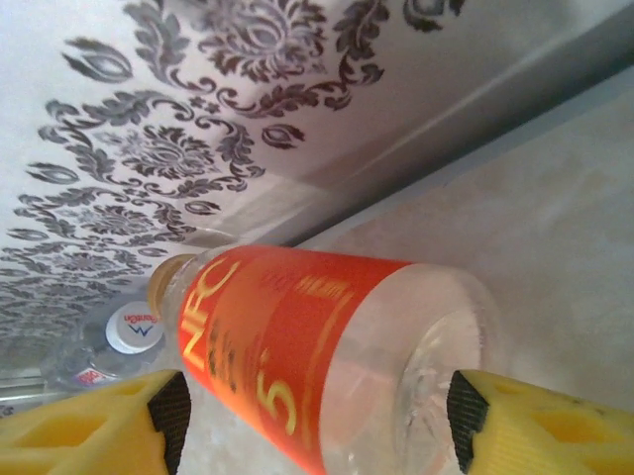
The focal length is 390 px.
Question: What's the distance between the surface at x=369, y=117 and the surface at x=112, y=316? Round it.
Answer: Approximately 21 centimetres.

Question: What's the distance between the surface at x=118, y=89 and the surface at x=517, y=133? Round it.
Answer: Approximately 11 centimetres.

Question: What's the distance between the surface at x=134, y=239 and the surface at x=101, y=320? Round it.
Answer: Approximately 11 centimetres.

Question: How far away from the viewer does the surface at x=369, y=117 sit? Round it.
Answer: Approximately 13 centimetres.

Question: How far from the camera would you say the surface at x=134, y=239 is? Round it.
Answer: Approximately 19 centimetres.

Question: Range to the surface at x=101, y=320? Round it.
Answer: Approximately 27 centimetres.

